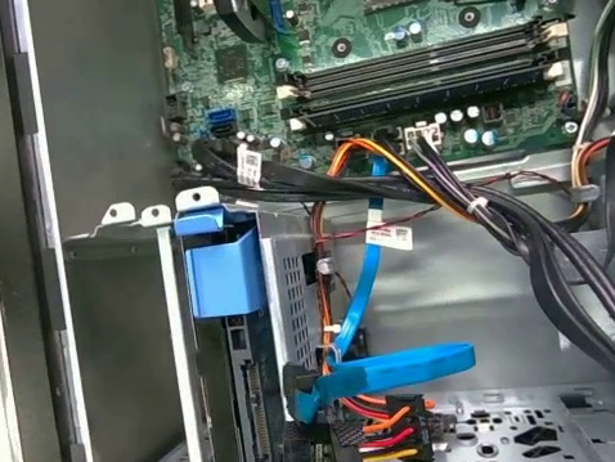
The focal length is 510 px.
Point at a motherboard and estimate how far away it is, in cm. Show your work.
Position in the image: (306, 43)
Edges: (164, 52), (569, 52)
Apparent span = 569 − 164 = 405 px
True span ≈ 24.4 cm
Distance from the camera = focal length × true span ÷ apparent span = 510 × 24.4 ÷ 405 = 30.7 cm
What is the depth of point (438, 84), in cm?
29.1
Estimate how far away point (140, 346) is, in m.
0.276
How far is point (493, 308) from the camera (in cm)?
31.3
